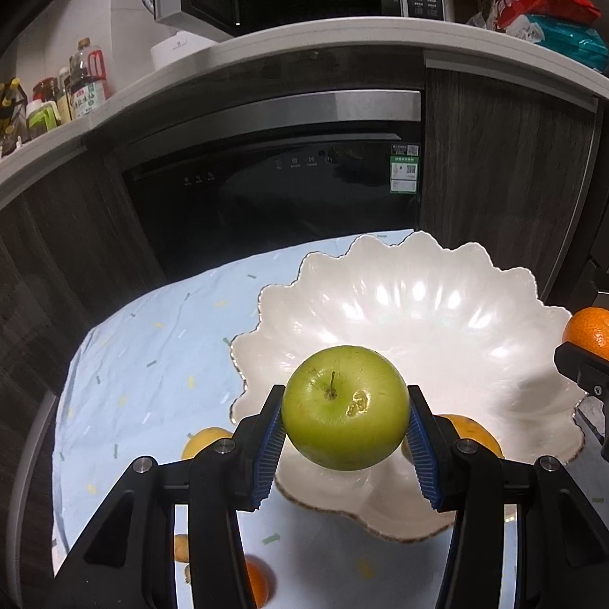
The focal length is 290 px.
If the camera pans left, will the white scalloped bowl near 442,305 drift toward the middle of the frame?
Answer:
no
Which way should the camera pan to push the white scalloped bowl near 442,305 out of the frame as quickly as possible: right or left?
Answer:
left
